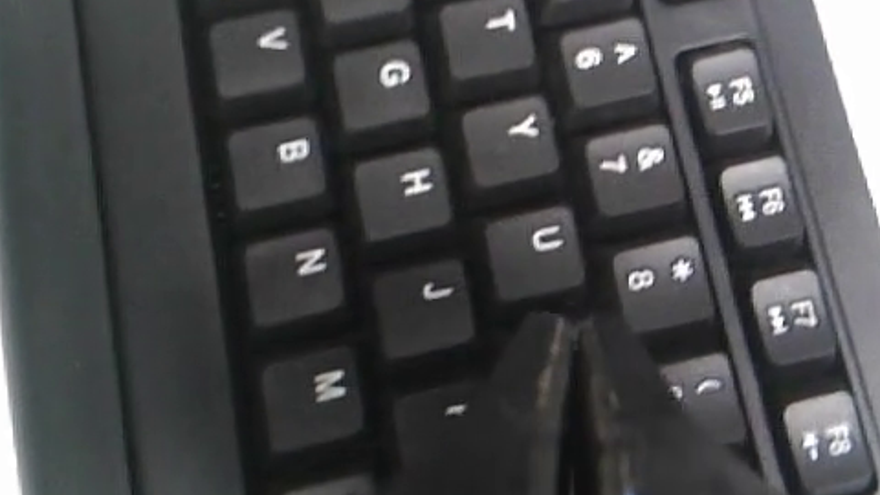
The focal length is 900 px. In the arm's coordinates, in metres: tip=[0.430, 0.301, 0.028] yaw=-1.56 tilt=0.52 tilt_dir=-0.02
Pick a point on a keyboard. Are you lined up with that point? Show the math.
Keyboard: pixel (374, 76)
Spot straight below the gripper: (568, 411)
Gap right in the picture ~ -0.033 m
Gap up in the picture ~ 0.053 m
Picture right, in the arm's axes = (cos(yaw), sin(yaw)) = (cos(-1.56), sin(-1.56)) = (0.011, -1.000)
Picture up, in the arm's axes = (-sin(yaw), cos(yaw)) = (1.000, 0.011)
Move = gap right * picture right + gap up * picture up = -0.033 * (0.011, -1.000) + 0.053 * (1.000, 0.011) = (0.053, 0.034) m
Target = tip + move = (0.430, 0.301) + (0.053, 0.034) = (0.483, 0.335) m
Length of the move = sqrt(0.053**2 + 0.034**2) = 0.063 m
Lined up (within 0.02 m)? 0.063 >= 0.02, so no
